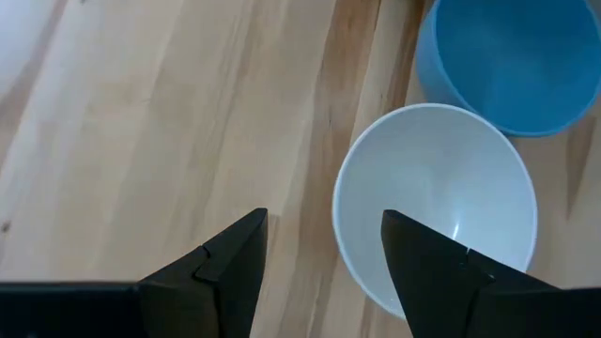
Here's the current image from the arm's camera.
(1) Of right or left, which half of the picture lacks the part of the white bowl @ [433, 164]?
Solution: Left.
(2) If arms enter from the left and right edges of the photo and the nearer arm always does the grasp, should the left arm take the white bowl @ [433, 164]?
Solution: No.
